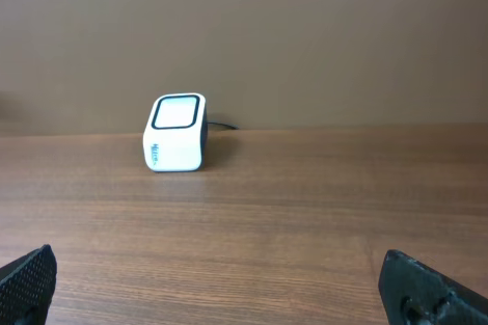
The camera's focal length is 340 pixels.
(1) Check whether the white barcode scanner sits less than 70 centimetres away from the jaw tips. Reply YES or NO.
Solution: YES
